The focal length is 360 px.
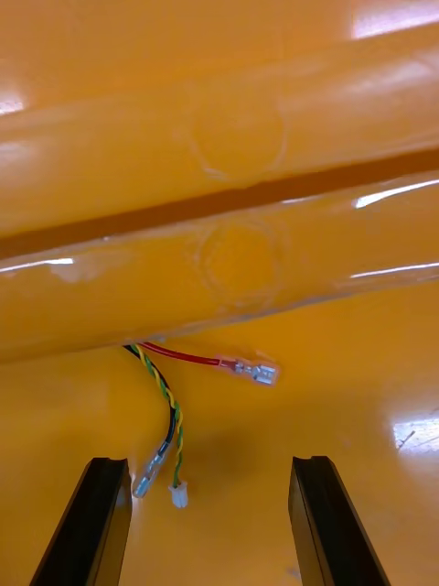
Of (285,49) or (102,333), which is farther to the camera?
(285,49)

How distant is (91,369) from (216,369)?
0.139 ft

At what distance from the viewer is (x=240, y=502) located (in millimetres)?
136

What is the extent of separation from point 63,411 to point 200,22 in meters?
0.130

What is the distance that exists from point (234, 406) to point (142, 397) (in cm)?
3.2

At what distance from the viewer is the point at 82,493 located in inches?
3.45

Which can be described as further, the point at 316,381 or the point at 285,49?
the point at 316,381

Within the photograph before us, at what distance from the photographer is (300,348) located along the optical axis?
12.3cm

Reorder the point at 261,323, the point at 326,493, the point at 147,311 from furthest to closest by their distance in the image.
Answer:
the point at 261,323
the point at 326,493
the point at 147,311

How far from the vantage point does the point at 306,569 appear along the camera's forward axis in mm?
85

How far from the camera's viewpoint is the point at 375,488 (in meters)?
0.136

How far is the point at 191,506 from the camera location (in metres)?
0.136

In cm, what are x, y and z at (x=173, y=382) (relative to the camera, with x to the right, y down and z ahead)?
(-1.3, 3.1, 12.5)

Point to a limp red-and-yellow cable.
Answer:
[172, 404]

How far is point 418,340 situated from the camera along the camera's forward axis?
123 mm

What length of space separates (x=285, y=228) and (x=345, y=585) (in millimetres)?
67

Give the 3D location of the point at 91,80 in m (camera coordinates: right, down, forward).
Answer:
(-0.034, -0.060, 0.102)

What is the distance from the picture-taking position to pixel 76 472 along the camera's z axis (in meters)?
0.132
